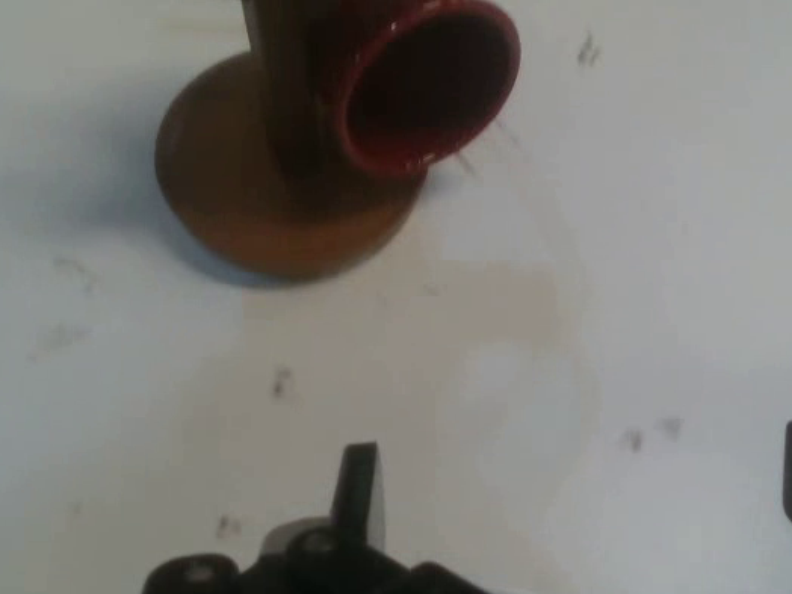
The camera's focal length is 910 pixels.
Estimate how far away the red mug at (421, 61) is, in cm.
43.2
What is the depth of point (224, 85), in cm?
51.7
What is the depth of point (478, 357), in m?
0.469
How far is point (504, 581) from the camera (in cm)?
41.9
